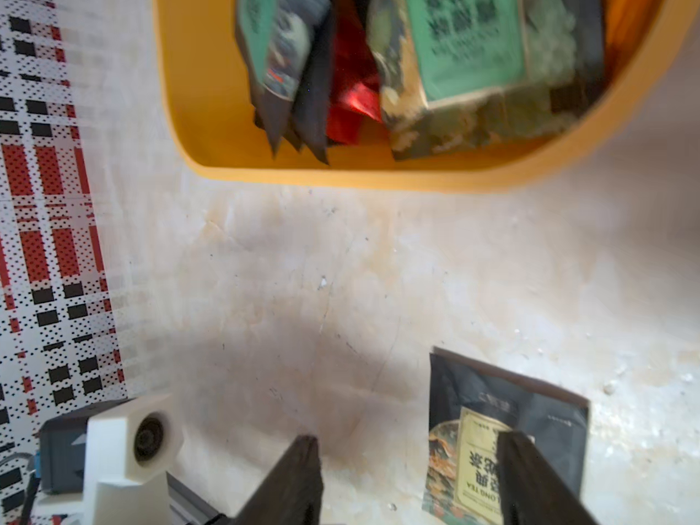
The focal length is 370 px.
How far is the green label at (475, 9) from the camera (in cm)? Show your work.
Physical size ≈ 3.5 cm
Edges: (409, 16), (517, 5)
Size in pixels = √((517 − 409)² + (16 − 5)²) = 109 px
Distance from the camera = focal length × physical size ÷ size in pixels = 370 × 3.5 ÷ 109 = 11.9 cm
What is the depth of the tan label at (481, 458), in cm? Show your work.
Physical size ≈ 5.3 cm
Edges: (477, 514), (485, 416)
Size in pixels = √((485 − 477)² + (514 − 416)²) = 98 px
Distance from the camera = focal length × physical size ÷ size in pixels = 370 × 5.3 ÷ 98 = 20.0 cm
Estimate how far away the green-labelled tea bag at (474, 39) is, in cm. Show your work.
Physical size ≈ 7.7 cm
Edges: (370, 45), (602, 32)
Size in pixels = √((602 − 370)² + (45 − 32)²) = 232 px
Distance from the camera = focal length × physical size ÷ size in pixels = 370 × 7.7 ÷ 232 = 12.3 cm
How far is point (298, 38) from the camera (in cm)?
13.2
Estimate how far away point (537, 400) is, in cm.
17.0
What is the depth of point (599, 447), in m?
0.156
